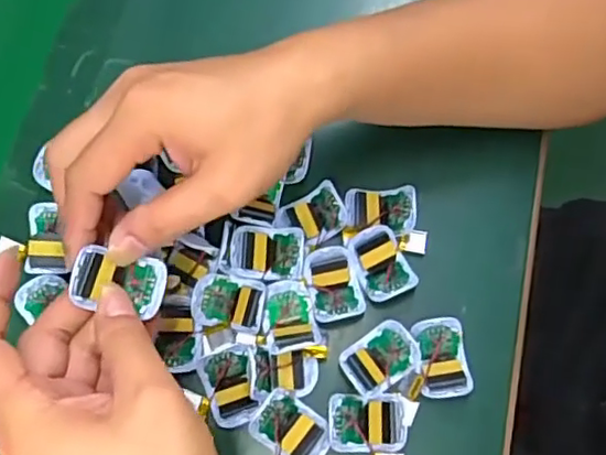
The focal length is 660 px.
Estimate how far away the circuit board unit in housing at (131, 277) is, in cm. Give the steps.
Edges: (70, 273), (164, 294)
Real size: about 4.6 cm
Apparent size = sqrt((164 - 70)^2 + (294 - 273)^2) = 96 px
Distance = focal length * real size / apparent size = 660 * 4.6 / 96 = 31.6 cm
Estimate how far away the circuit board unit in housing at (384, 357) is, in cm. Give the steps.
Edges: (348, 381), (412, 335)
Real size: about 4.3 cm
Apparent size = sqrt((412 - 348)^2 + (381 - 335)^2) = 79 px
Distance = focal length * real size / apparent size = 660 * 4.3 / 79 = 35.9 cm
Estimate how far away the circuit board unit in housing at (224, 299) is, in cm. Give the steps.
Edges: (192, 297), (263, 307)
Real size: about 4.1 cm
Apparent size = sqrt((263 - 192)^2 + (307 - 297)^2) = 72 px
Distance = focal length * real size / apparent size = 660 * 4.1 / 72 = 37.6 cm
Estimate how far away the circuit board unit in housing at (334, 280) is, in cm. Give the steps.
Edges: (323, 247), (343, 320)
Real size: about 4.3 cm
Apparent size = sqrt((343 - 323)^2 + (320 - 247)^2) = 76 px
Distance = focal length * real size / apparent size = 660 * 4.3 / 76 = 37.3 cm
